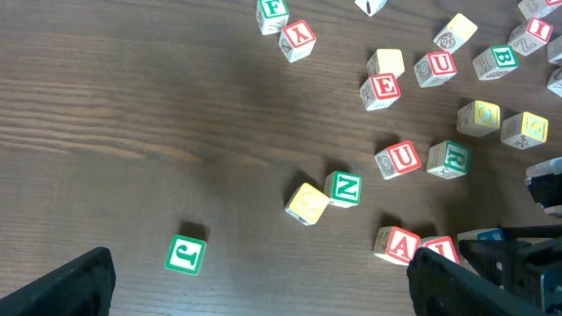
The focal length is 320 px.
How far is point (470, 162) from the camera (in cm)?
36.8
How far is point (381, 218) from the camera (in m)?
0.340
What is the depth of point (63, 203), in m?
0.315
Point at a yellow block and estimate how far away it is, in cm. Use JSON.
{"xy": [461, 25], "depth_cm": 38.2}
